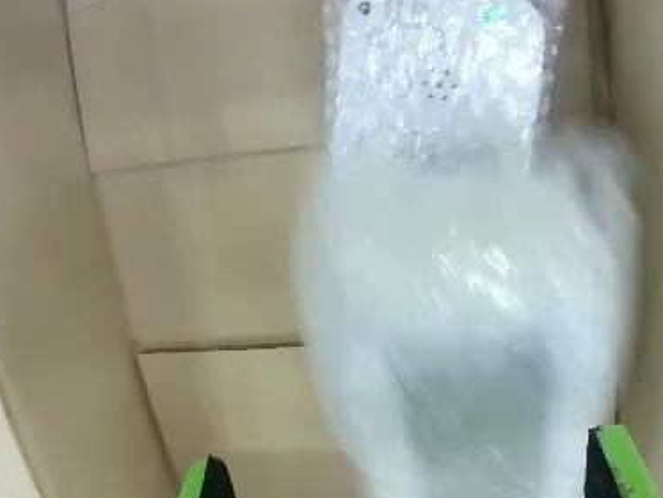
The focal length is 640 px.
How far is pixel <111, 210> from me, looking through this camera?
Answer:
316 mm
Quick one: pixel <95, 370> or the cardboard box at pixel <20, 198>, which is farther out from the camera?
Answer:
pixel <95, 370>
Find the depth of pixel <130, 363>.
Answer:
331 mm
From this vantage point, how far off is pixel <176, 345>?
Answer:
331 mm
